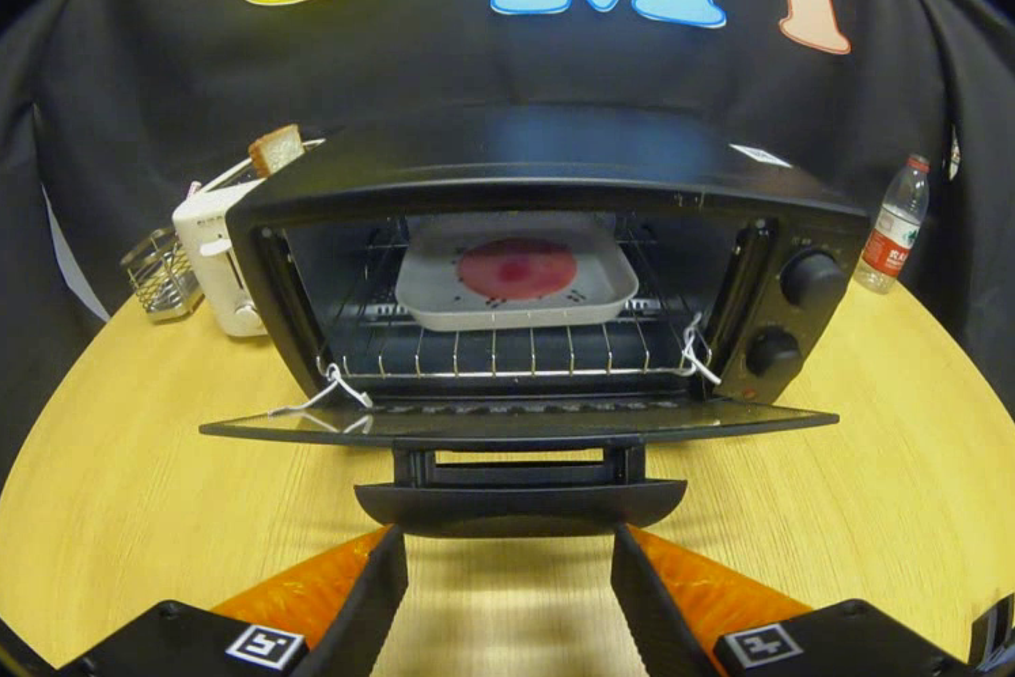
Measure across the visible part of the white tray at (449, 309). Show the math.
True size ≈ 15.2 cm
Edges: (400, 275), (629, 264)
Size in pixels = √((629 - 400)² + (275 - 264)²) = 229 px
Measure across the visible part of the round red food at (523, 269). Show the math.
True size ≈ 7.9 cm
Edges: (458, 269), (576, 269)
Size in pixels = 576 - 458 = 118 px
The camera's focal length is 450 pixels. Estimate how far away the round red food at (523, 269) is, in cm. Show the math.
Depth = focal length × true size / size in pixels = 450 × 7.9 / 118 = 30.1 cm
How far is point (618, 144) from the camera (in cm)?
19.0
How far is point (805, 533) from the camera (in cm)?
22.3
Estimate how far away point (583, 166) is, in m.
0.156
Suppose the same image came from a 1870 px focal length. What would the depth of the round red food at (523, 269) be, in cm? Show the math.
Depth = focal length × true size / size in pixels = 1870 × 7.9 / 118 = 125.2 cm
